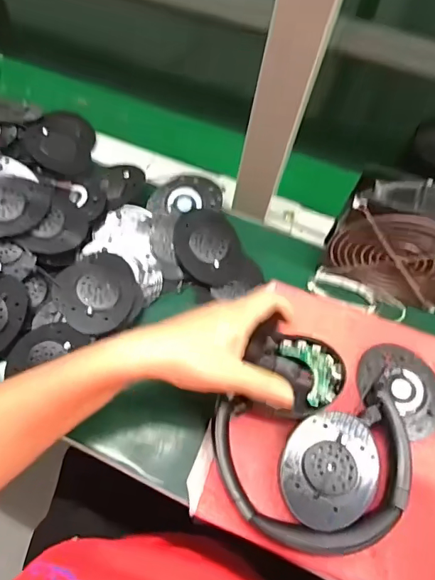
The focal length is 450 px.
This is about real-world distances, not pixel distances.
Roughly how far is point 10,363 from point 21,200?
163 mm

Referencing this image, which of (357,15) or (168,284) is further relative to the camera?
(357,15)

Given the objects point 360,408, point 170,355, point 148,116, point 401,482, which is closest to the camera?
point 170,355

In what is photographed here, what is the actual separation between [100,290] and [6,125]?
24.7 centimetres

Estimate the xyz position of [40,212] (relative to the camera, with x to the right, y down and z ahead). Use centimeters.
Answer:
(-18.0, -7.7, 43.4)

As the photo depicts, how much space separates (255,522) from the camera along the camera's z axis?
0.34 m

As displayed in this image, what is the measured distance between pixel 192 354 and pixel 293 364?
121 millimetres

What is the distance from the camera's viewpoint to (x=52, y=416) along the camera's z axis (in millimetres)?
336

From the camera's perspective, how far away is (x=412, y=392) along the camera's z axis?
16.78 inches

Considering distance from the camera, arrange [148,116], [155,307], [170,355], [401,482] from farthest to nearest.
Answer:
[148,116]
[155,307]
[401,482]
[170,355]

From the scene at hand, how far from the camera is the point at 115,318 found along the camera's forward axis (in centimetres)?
41.4

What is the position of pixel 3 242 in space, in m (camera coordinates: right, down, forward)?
(-0.214, -0.047, 0.425)

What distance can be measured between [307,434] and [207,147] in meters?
0.44

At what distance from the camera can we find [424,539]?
39.4cm

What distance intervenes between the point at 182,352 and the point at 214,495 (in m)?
0.13

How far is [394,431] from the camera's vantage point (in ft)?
1.28

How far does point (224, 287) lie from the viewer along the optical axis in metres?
0.47

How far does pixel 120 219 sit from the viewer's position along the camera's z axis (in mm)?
480

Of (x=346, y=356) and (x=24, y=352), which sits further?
(x=346, y=356)

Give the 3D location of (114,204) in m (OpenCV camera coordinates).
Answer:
(-0.116, -0.095, 0.491)

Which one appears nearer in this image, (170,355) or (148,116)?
(170,355)

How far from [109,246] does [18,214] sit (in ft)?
0.31

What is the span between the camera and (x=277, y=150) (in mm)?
426
